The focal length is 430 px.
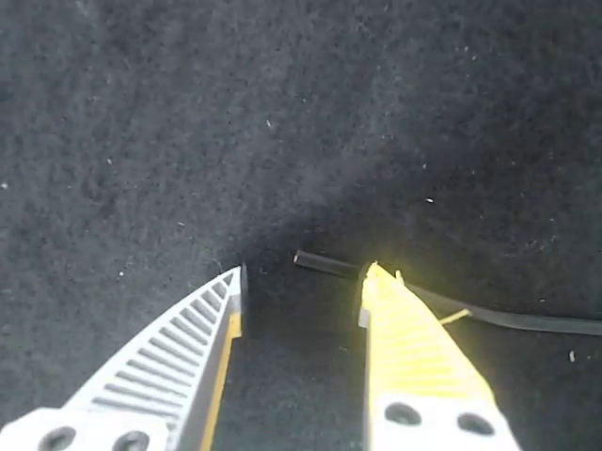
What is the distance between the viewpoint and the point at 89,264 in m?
0.113

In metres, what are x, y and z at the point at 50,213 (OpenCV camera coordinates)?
(-0.061, -0.002, 0.110)

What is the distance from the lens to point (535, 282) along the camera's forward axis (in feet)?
0.370

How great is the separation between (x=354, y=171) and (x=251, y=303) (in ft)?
0.146

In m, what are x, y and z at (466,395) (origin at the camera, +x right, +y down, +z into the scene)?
(0.031, 0.031, 0.077)

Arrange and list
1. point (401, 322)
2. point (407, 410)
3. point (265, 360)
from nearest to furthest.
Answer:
point (407, 410) → point (401, 322) → point (265, 360)

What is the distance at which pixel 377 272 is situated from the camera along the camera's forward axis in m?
0.110

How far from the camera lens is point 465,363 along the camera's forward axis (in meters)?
0.083

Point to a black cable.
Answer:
(489, 318)

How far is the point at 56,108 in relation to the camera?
104 millimetres

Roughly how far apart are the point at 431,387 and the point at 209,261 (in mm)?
61

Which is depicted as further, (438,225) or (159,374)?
(438,225)

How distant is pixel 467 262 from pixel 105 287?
0.096 meters

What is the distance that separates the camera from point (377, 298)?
4.09 inches

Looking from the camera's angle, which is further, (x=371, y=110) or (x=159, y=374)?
(x=371, y=110)

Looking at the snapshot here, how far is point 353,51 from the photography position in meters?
0.100

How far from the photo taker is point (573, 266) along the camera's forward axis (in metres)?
0.111

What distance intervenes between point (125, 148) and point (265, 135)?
0.035m
